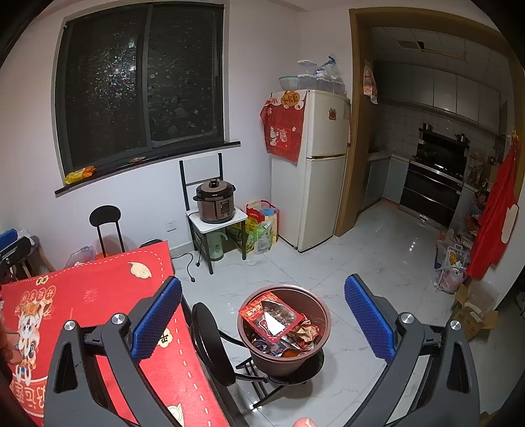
70 centimeters of clearance, enough for the pressure cooker?
A. Yes
B. No
A. Yes
Which is more close to camera, the stool or the pressure cooker?
A. the pressure cooker
B. the stool
B. the stool
At what distance from the camera does the bin appear?
A. 68 centimeters
B. 47 centimeters
B. 47 centimeters
